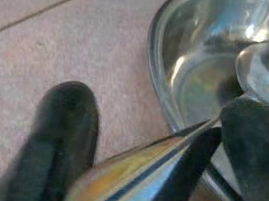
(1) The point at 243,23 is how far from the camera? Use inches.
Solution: 7.8in
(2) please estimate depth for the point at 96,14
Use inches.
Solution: 7.7in
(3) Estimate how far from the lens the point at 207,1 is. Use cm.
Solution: 18.5cm
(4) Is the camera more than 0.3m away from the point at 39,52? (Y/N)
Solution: N
